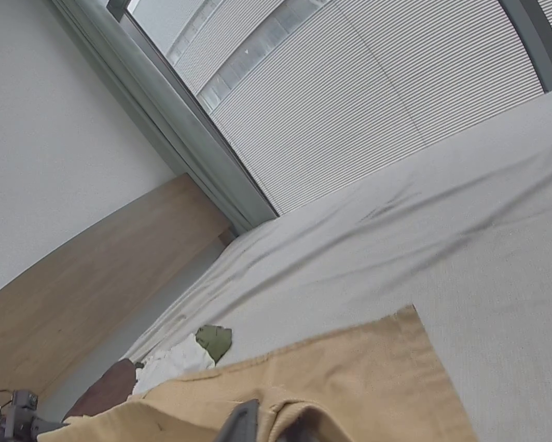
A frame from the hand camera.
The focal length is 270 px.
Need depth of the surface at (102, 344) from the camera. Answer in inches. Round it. Around 32 inches.
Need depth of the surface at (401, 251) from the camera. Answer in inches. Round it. Around 16 inches.
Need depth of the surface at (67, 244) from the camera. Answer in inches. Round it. Around 35 inches.
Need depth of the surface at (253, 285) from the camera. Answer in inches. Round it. Around 26 inches.
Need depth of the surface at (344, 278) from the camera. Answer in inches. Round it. Around 17 inches.
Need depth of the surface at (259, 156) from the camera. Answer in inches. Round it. Around 53 inches.
